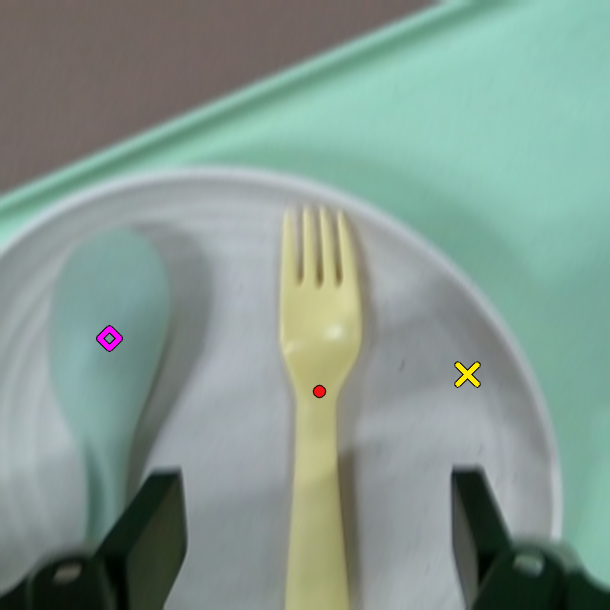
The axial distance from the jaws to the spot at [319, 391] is 4.2 cm.
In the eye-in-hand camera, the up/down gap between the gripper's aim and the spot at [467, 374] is 1.9 cm up.
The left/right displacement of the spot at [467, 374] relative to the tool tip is 4.4 cm to the right.
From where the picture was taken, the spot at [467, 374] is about 20.2 cm away.
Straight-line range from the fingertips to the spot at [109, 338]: 7.7 cm.
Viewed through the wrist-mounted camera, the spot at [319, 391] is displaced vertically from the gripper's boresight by 1.3 cm up.
